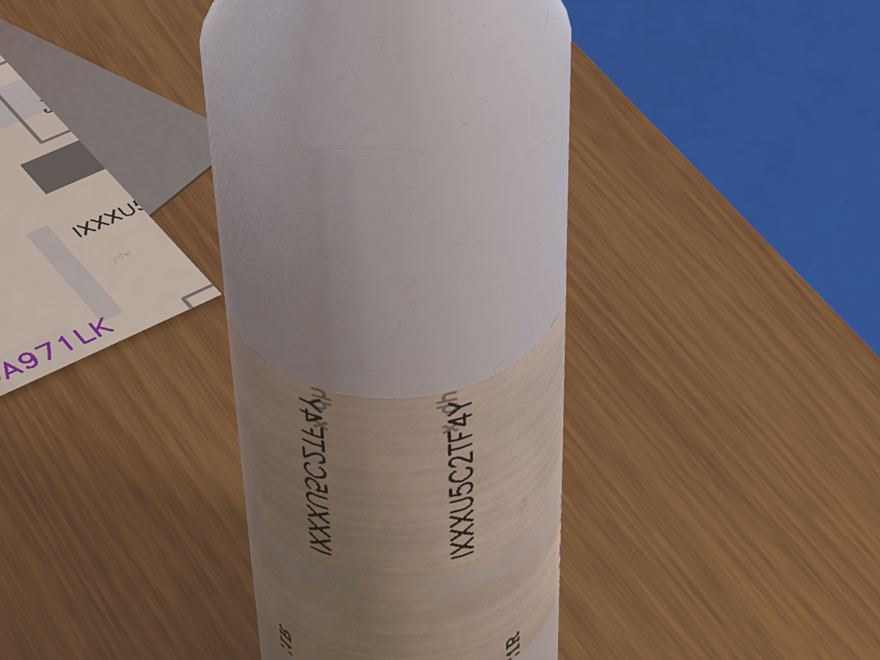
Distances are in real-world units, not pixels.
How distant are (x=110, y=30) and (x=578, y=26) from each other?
132.6 cm

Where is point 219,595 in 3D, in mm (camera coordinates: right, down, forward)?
(-67, 81, 800)

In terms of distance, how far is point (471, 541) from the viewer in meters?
0.684

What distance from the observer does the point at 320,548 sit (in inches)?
27.05

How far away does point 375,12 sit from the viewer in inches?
22.80

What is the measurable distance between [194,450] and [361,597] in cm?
16.4

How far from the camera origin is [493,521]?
683 millimetres

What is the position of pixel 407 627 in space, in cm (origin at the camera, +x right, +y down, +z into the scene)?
(-0.9, 8.0, 70.1)

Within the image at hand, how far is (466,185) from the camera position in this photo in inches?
23.61

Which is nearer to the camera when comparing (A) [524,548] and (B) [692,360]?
(A) [524,548]

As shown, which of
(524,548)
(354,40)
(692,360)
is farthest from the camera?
(692,360)

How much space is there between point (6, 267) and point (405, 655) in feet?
0.873

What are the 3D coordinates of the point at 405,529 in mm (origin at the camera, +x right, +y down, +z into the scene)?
(-9, 51, 674)

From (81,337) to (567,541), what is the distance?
185 millimetres

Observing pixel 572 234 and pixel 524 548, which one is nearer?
pixel 524 548

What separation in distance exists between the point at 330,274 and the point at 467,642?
14.1 centimetres

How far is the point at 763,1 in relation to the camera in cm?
232.1

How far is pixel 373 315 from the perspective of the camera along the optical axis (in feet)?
2.042

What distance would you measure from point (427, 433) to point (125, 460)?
215 mm

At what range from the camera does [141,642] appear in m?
0.787

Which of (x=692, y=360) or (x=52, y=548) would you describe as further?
(x=692, y=360)

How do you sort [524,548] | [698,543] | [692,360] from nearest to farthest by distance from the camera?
[524,548] → [698,543] → [692,360]

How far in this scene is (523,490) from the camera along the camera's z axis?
0.685 meters
